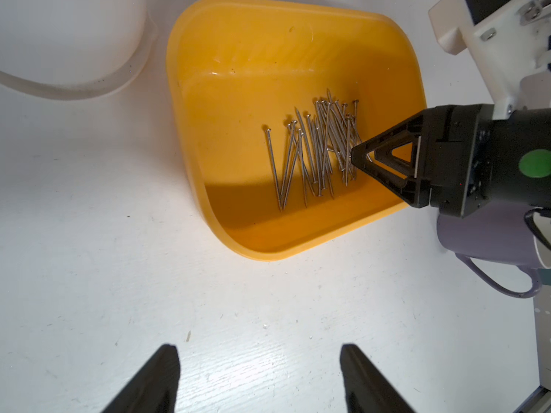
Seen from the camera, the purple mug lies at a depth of 306 mm.
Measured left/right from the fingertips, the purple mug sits 282 mm right.
